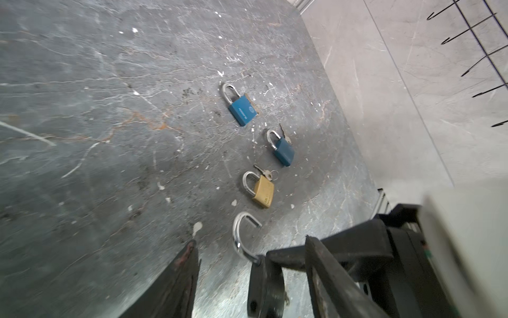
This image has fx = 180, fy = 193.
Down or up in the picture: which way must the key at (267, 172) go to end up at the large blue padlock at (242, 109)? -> up
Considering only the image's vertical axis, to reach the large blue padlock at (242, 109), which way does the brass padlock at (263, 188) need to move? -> up
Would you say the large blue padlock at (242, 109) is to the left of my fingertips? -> Yep
